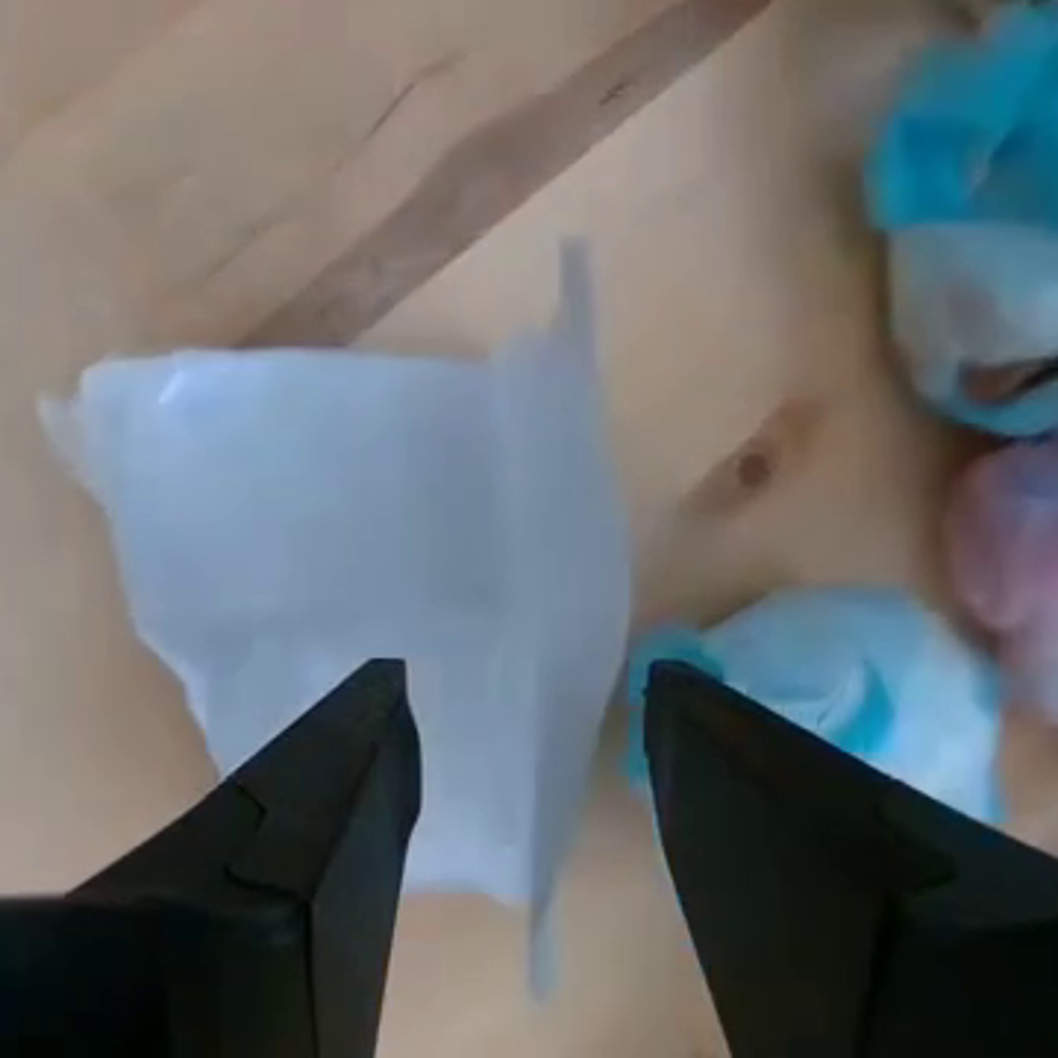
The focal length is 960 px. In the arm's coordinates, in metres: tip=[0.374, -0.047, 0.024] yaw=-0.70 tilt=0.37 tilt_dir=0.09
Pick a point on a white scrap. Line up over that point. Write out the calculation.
White scrap: pixel (357, 545)
Going straight down, the gripper lands at: (479, 668)
Gap right in the image ≈ -0.016 m
Gap up in the image ≈ 0.018 m
Image right, in the arm's axes = (cos(yaw), sin(yaw)) = (cos(-0.70), sin(-0.70)) = (0.765, -0.644)
Image up, in the arm's axes = (-sin(yaw), cos(yaw)) = (0.644, 0.765)
Move = gap right × image right + gap up × image up = -0.016 × (0.765, -0.644) + 0.018 × (0.644, 0.765) = (-0.001, 0.024) m
Target = tip + move = (0.374, -0.047) + (-0.001, 0.024) = (0.373, -0.023) m
Length of the move = √((-0.001)² + 0.024²) = 0.024 m
Lined up already (within 0.02 m)? 0.024 ≥ 0.02, so no
